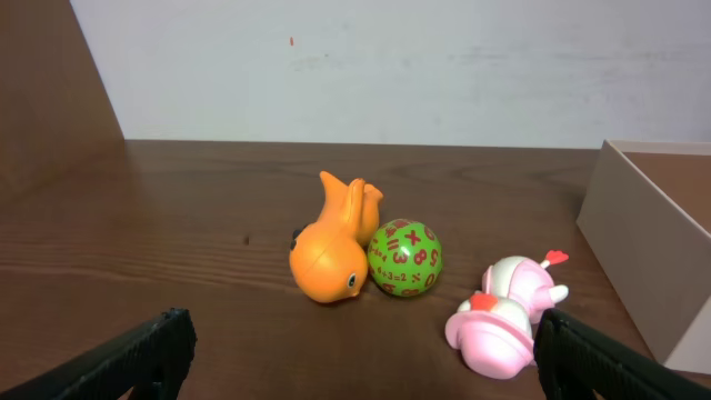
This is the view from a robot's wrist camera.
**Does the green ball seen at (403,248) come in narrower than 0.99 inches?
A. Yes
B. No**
B.

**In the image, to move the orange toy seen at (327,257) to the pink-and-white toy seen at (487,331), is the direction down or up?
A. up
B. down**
B.

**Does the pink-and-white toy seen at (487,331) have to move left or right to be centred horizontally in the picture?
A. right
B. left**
B.

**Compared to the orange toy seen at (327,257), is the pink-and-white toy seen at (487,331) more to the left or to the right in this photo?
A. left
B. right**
B.

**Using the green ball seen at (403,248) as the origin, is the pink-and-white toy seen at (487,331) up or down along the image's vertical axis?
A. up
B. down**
B.

